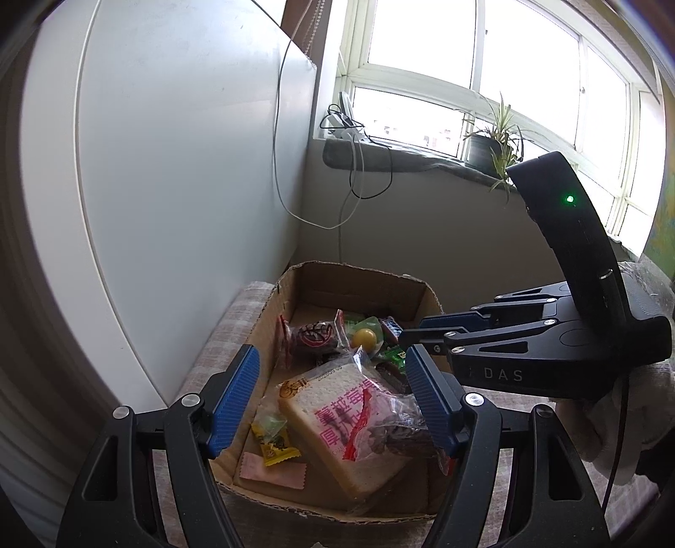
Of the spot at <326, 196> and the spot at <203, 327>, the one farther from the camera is the spot at <326, 196>.
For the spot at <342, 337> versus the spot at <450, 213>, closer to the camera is the spot at <342, 337>.
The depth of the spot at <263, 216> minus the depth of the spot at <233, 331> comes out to 130 mm.
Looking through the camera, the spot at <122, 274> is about 134 mm away.
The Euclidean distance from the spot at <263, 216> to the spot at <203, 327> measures 220 mm.
